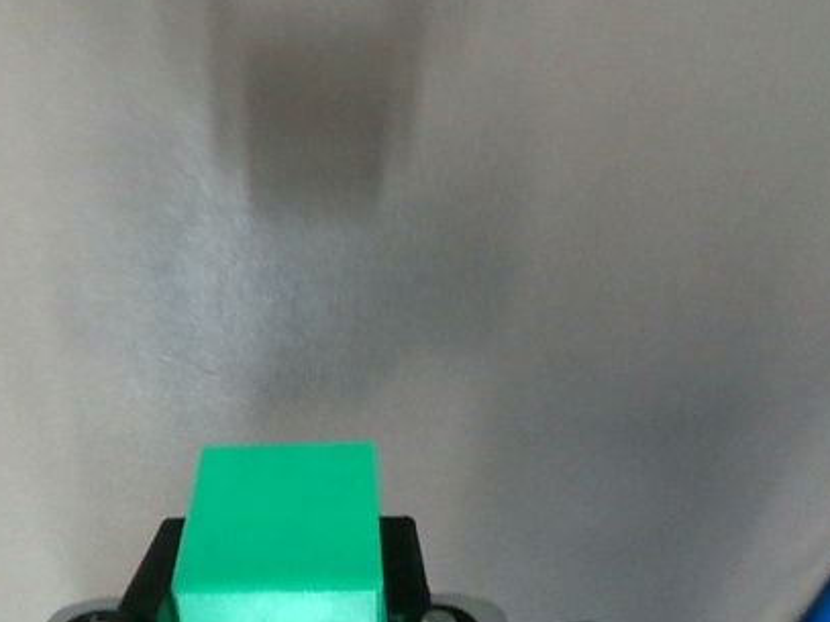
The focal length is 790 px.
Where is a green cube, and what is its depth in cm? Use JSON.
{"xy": [278, 588], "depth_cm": 12.9}
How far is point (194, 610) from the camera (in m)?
0.129
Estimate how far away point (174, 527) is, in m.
0.156
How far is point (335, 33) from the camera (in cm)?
19.6
